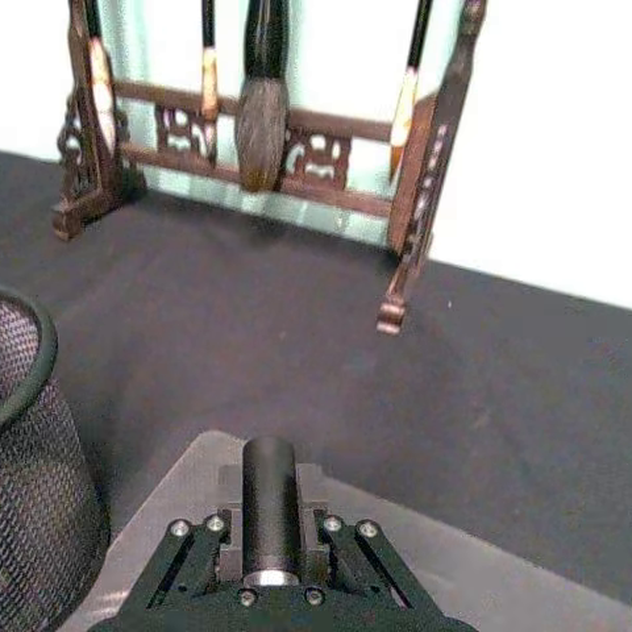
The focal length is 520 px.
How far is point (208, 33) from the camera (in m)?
0.297
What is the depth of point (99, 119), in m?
0.360
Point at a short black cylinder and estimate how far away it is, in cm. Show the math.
Location: (267, 500)
Endpoints: (242, 511), (298, 511)
Size in pixels = 298 - 242 = 56 px
True size: about 1.5 cm
Distance from the camera = focal length * true size / size in pixels = 520 * 1.5 / 56 = 13.9 cm
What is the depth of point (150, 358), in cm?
28.7
